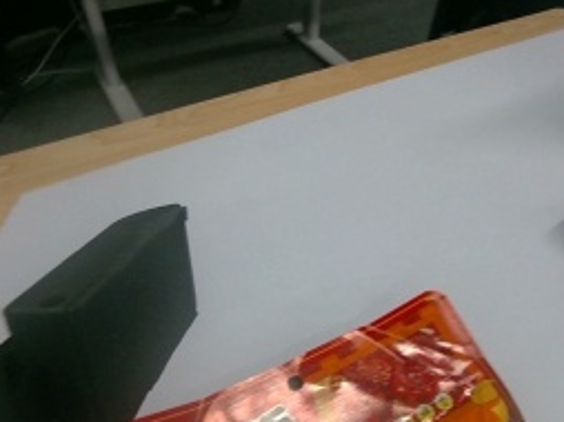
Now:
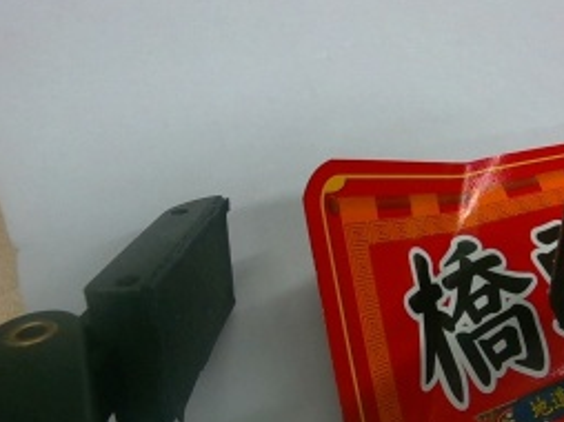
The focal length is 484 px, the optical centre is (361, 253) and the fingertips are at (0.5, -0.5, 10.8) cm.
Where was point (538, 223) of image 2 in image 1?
out of view
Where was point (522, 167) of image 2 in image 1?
[237, 393]
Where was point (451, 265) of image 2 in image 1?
out of view
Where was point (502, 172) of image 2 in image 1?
[224, 399]
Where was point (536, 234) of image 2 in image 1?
out of view
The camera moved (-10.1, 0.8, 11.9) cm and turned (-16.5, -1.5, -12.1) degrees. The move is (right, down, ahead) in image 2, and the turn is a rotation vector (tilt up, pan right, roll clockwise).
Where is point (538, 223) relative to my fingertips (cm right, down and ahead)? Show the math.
In image 1: out of view, so can't triangulate
Depth ≈ 11.6 cm
Right of the camera = (x − centre x) × depth ÷ focal length = (538 − 361) × 11.6 ÷ 484 = 4.2 cm
Down from the camera = (y − centre y) × depth ÷ focal length = (223 − 253) × 11.6 ÷ 484 = -0.7 cm
Offset = (right, down, depth) − fingertips = (4.2, -0.7, 11.6) − (0.5, -0.5, 10.8) = (3.7, -0.2, 0.8) cm
Is that point where the fingertips would close? maybe
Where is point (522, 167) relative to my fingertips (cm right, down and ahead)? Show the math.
In image 1: (237, 393)
Lens distortion: small
Corrected for the turn = (237, 393) rotated by (16.5, 1.5, 12.1) degrees = (243, 224)
Shift in x = 243 − 522 = -279 px
Pixels from centre = 243 − 361 = -118 px
Depth = (focal length × move right − pixels from centre × move ahead) ÷ shift = (484 × (-10.1) − (-118) × 11.9) ÷ (-279) = (-4888.4 − (-1404.2)) ÷ (-279) = -3484.2 ÷ (-279) = 12.5 cm
Right of the camera = (x − centre x) × depth ÷ focal length = (522 − 361) × 12.5 ÷ 484 = 4.2 cm
Down from the camera = (y − centre y) × depth ÷ focal length = (167 − 253) × 12.5 ÷ 484 = -2.2 cm
Offset = (right, down, depth) − fingertips = (4.2, -2.2, 12.5) − (0.5, -0.5, 10.8) = (3.7, -1.7, 1.7) cm
Is that point where the fingertips would close? no
